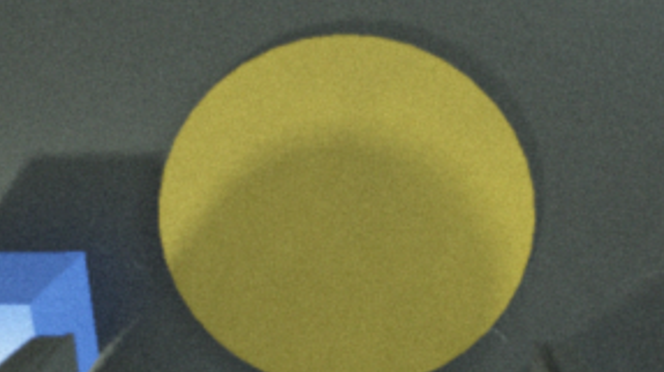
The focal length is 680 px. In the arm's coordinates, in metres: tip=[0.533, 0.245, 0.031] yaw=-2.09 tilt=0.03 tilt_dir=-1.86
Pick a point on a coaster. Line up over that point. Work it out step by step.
Coaster: pixel (345, 211)
Spot straight below the gripper: (326, 202)
Offset right in the image ≈ 0.005 m
Offset up in the image ≈ -0.003 m
Image right, in the arm's axes = (cos(yaw), sin(yaw)) = (cos(-2.09), sin(-2.09)) = (-0.496, -0.868)
Image up, in the arm's axes = (-sin(yaw), cos(yaw)) = (0.868, -0.496)
Move = offset right × image right + offset up × image up = 0.005 × (-0.496, -0.868) + (-0.003) × (0.868, -0.496) = (-0.005, -0.003) m
Goal = tip + move = (0.533, 0.245) + (-0.005, -0.003) = (0.528, 0.242) m
Distance to move = √((-0.005)² + (-0.003)²) = 0.006 m
Already lined up (within 0.02 m)? 0.006 < 0.02, so yes
